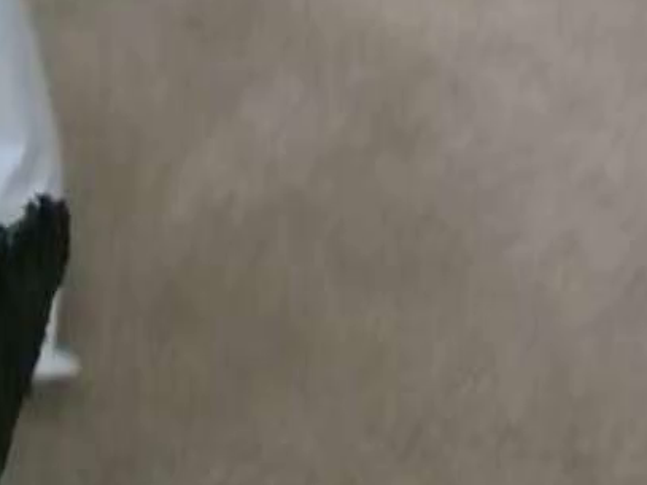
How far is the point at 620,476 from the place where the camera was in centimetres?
53.8

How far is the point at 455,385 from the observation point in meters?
0.58

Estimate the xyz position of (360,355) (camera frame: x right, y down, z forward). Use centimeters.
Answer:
(2.9, 6.5, 60.4)

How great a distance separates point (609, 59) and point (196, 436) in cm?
56.6

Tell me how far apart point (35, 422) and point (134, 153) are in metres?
0.25

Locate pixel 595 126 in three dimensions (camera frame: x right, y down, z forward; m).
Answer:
(0.277, -0.089, 0.781)

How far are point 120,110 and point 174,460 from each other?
34.4cm

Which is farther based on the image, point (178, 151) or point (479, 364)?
point (178, 151)

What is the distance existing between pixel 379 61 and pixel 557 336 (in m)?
0.34

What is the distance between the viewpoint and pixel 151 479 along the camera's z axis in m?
0.54

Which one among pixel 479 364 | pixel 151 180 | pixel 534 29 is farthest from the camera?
pixel 534 29

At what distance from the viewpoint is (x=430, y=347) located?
0.61 meters

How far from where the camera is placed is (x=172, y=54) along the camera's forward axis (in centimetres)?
85.5

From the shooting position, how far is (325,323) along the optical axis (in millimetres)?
622

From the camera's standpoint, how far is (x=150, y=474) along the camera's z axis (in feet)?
1.78

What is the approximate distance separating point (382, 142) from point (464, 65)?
0.476 feet

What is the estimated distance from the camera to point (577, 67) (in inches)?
33.26

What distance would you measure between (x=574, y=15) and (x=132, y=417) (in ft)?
2.07

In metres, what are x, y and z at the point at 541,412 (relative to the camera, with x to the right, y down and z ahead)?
(0.161, 0.094, 0.570)

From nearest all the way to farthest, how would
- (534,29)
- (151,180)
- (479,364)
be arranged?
(479,364) < (151,180) < (534,29)

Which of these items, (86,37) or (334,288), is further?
(86,37)

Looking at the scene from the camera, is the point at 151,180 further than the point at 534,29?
No

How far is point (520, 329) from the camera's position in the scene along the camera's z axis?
0.62 meters
